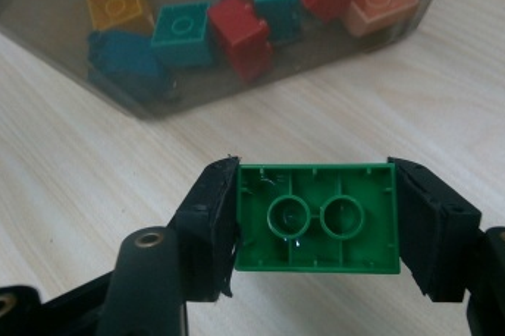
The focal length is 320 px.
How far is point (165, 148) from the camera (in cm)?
18.6
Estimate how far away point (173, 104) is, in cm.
18.1
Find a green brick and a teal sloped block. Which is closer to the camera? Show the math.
Green brick: pixel (317, 209), depth ≈ 9.2 cm
Teal sloped block: pixel (181, 44), depth ≈ 14.0 cm
Comparison: 9.2 < 14.0
Closer: green brick
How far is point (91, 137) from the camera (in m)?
0.195
